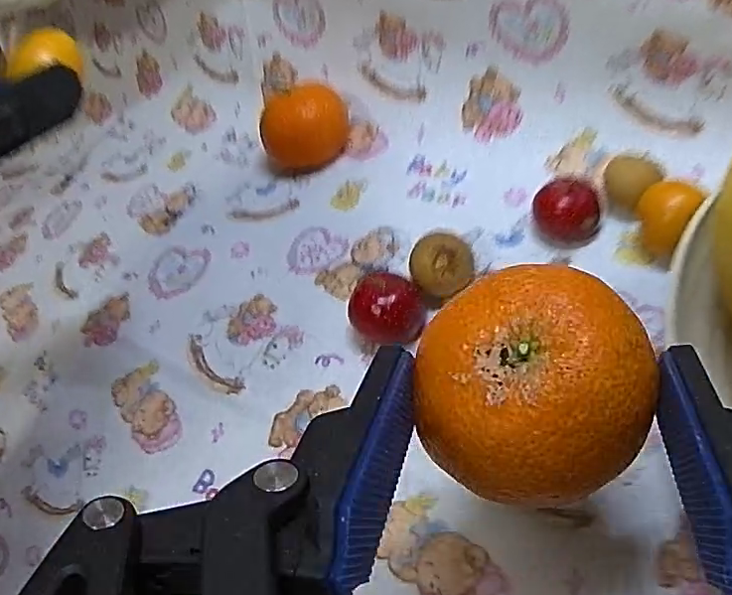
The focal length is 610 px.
Question: How much more distant from the viewpoint is the surface at (x=350, y=55) than the surface at (x=726, y=152) in cm?
Answer: About 8.9 centimetres.

Question: depth check: the surface at (x=208, y=148) beyond the surface at (x=53, y=438)? (yes/no)
Answer: Yes.

Question: Which is closer to where the photo was taken from, the surface at (x=559, y=15) or the surface at (x=236, y=96)?
Answer: The surface at (x=559, y=15).

Question: I'd like the distance from the camera to the surface at (x=327, y=310). I need it in cm.
Answer: About 23.9 centimetres.

Question: Measure the straight-line distance from the surface at (x=726, y=152) to the surface at (x=350, y=55). I need it in cm.
Answer: About 19.2 centimetres.

Question: How far is the surface at (x=208, y=148) from the surface at (x=559, y=15) in cm?
Answer: About 21.6 centimetres.

